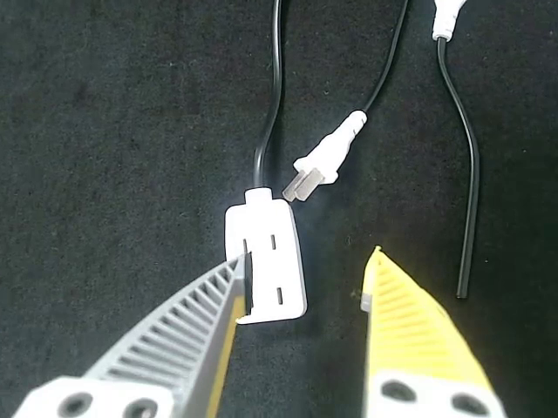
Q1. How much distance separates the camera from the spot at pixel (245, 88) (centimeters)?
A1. 20.2cm

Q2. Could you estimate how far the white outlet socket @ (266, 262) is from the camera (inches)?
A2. 6.2in

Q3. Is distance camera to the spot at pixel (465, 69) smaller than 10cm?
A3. No

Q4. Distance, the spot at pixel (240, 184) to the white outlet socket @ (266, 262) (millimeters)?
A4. 47mm

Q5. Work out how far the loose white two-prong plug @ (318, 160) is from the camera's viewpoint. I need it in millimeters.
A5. 172mm

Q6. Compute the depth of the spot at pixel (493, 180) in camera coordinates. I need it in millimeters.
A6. 178mm

